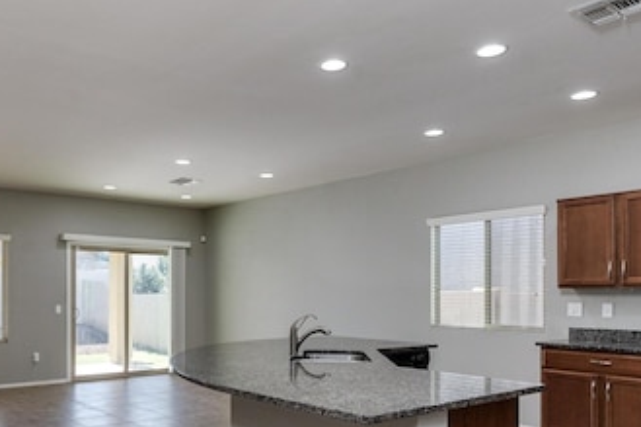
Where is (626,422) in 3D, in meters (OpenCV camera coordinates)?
(2.19, 1.54, 4.57)

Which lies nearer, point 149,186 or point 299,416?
point 299,416

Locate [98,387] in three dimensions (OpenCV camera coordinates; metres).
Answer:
(-3.06, 2.39, 7.61)

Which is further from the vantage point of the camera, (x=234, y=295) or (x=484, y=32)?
(x=234, y=295)

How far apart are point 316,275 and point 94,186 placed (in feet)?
10.4

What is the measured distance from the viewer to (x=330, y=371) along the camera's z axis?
2889mm

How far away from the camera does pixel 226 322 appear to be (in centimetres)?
935

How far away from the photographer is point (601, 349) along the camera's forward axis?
4741 mm

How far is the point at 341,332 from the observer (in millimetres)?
7495

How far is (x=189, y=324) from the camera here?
949cm

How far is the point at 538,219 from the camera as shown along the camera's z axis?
19.2ft

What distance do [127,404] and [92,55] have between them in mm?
4399

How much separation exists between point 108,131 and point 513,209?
12.5 feet

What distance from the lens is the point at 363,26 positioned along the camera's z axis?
3327 mm

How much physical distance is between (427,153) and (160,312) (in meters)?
5.17

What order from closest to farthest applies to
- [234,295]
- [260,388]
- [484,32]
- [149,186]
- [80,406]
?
[260,388] → [484,32] → [80,406] → [149,186] → [234,295]

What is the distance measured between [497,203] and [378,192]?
4.91ft

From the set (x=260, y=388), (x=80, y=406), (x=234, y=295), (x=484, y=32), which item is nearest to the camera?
(x=260, y=388)

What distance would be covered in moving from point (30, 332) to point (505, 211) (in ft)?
20.3

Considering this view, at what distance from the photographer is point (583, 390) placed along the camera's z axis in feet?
15.7

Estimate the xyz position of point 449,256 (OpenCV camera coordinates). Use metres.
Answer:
(1.30, 0.48, 6.49)

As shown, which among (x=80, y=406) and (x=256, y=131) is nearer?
(x=256, y=131)

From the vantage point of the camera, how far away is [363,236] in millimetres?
7317
